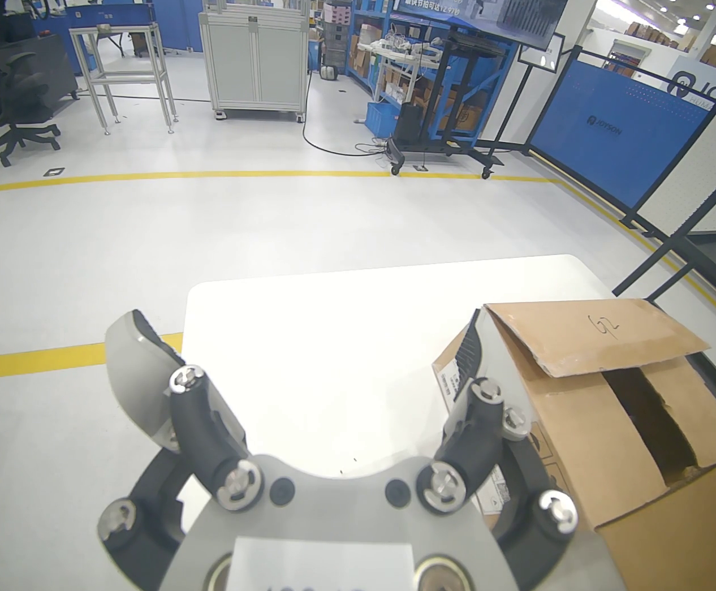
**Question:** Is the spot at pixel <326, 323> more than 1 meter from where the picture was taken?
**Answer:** No.

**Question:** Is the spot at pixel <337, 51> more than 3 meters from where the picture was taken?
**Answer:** Yes.

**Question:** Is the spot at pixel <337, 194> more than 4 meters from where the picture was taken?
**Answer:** No.

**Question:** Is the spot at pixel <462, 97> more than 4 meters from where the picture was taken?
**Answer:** No.

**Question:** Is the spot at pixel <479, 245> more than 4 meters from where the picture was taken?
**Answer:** No.

